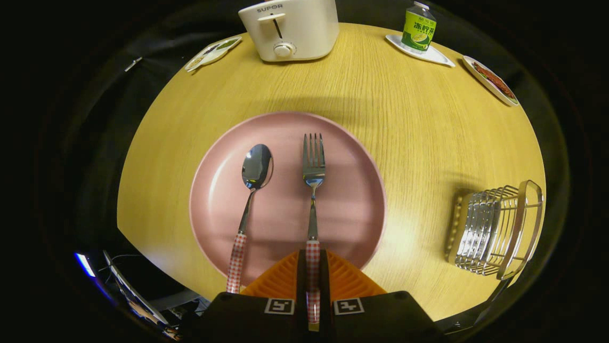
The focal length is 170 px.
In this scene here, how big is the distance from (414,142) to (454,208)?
4.02 inches

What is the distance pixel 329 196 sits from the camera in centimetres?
16.5

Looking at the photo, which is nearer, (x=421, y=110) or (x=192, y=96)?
(x=421, y=110)

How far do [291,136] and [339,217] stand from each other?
0.358 ft

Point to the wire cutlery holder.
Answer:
(495, 230)

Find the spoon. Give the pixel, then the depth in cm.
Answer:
[248,206], 17.0 cm

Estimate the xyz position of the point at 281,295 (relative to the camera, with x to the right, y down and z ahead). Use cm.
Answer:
(-1.4, 7.6, 7.1)

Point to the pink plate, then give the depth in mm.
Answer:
(287, 136), 188 mm

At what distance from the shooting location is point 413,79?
0.201m

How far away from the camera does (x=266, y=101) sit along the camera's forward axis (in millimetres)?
223

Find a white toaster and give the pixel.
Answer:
(290, 27)

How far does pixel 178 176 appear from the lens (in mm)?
210

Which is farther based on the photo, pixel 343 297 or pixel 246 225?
pixel 246 225

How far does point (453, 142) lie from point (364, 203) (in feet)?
0.523

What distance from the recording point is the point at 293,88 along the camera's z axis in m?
0.224

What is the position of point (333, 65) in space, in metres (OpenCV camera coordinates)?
(0.043, -0.197, 0.230)

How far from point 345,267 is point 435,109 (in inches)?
9.93

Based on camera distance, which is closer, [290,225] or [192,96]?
[290,225]

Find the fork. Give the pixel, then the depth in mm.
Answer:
(313, 200), 159 mm

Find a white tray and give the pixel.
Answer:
[439,57]

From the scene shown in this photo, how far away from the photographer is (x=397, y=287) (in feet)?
0.407

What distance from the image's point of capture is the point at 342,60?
0.234 meters

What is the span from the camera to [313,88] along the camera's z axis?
0.218m
